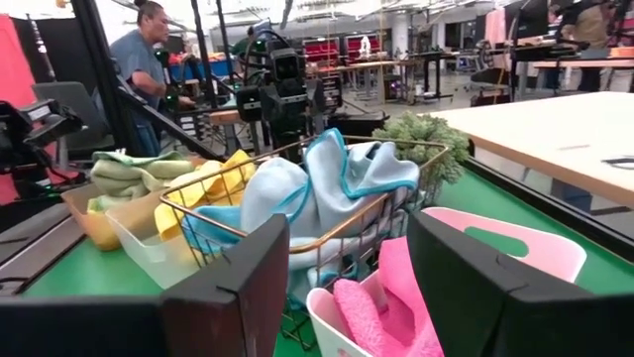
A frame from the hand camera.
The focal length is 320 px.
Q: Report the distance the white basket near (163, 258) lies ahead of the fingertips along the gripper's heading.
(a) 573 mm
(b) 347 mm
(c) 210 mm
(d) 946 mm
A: (c)
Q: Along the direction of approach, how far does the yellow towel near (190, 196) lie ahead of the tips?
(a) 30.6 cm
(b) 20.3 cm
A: (a)
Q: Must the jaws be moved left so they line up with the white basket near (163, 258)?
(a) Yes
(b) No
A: (a)
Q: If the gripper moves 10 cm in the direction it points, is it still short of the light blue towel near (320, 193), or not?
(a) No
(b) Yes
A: (b)
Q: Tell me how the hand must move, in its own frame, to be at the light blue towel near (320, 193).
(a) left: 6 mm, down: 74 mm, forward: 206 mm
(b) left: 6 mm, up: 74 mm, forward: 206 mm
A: (a)
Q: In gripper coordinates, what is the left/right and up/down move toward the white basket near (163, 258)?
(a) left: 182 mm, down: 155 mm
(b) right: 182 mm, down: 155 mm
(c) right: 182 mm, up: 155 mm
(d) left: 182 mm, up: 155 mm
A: (a)
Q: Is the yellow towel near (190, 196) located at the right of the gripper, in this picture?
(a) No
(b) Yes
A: (a)
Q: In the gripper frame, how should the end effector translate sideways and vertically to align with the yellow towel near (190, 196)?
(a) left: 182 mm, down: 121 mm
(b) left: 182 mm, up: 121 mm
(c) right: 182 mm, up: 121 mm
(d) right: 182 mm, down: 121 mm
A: (a)
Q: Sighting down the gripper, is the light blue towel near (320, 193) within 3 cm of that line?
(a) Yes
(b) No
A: (b)
